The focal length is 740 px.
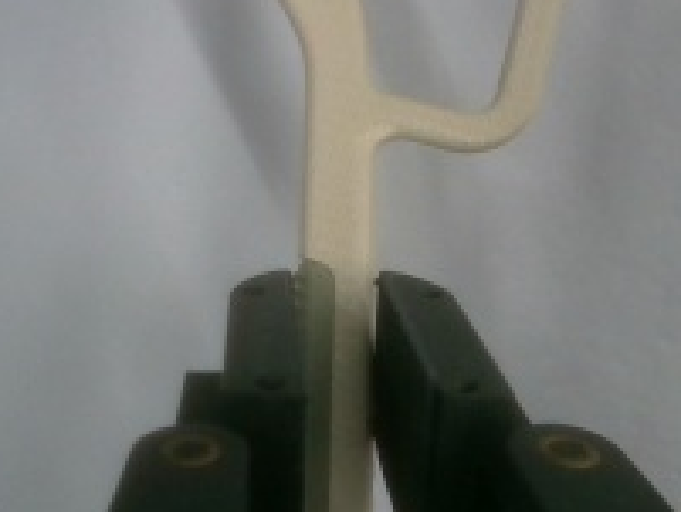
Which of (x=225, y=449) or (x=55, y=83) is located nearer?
(x=225, y=449)

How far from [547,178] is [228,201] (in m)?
0.07

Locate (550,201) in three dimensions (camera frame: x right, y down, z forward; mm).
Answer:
(45, -11, 164)

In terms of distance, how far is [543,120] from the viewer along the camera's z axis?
16.5 centimetres

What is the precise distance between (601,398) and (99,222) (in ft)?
0.37

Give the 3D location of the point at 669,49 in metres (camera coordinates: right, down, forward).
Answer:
(0.071, -0.045, 0.168)

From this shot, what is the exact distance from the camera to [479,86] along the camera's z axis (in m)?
0.16

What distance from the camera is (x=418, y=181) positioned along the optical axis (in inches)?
6.31

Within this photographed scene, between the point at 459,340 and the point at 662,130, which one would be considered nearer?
the point at 459,340

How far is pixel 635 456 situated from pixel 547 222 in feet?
0.18

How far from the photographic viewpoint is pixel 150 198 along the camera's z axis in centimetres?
15.5

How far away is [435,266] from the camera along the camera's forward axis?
0.527 feet

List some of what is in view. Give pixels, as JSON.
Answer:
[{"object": "cream plastic hanger", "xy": [347, 93]}]

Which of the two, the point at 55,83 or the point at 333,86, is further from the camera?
the point at 55,83

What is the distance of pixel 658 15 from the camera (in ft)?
0.55

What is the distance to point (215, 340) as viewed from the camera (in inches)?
6.08

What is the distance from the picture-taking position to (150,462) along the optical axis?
6.6 centimetres

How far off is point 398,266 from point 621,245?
0.05 metres
